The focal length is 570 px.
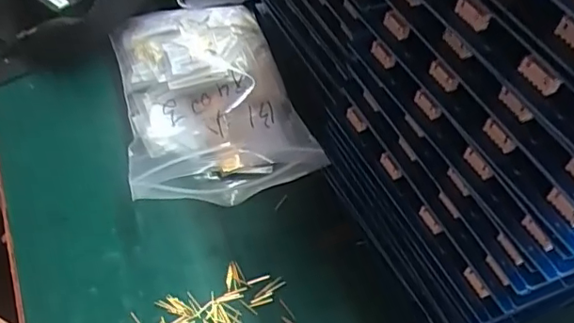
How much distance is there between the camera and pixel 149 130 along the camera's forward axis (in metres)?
0.427

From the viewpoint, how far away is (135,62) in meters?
0.477

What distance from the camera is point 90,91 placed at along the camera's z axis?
0.488m

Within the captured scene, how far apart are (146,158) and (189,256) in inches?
3.14

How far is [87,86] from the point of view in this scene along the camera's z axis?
19.31 inches

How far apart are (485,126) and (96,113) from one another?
32.7cm

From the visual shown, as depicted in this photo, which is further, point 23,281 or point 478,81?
point 23,281

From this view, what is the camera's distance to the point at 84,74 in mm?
497

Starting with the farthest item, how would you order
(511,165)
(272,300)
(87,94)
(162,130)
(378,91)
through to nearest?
(87,94), (162,130), (272,300), (378,91), (511,165)

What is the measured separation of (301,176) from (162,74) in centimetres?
14.3

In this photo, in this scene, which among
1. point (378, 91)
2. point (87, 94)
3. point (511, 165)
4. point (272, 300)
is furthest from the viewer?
point (87, 94)

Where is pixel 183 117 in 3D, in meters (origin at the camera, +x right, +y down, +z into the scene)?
(-0.079, -0.034, 0.429)

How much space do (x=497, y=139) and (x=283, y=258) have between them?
0.186 m

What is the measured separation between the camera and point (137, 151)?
0.422m

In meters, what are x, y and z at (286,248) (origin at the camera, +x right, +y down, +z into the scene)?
(-0.001, 0.062, 0.403)

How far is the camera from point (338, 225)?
0.406 m

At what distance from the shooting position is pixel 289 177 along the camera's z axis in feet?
1.361

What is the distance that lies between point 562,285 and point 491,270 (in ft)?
0.101

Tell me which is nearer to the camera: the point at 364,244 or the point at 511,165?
the point at 511,165

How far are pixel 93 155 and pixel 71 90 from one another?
0.095 m

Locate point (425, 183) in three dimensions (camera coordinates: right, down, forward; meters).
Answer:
(0.076, 0.012, 0.319)

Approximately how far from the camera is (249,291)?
374mm

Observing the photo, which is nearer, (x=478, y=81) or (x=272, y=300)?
(x=478, y=81)
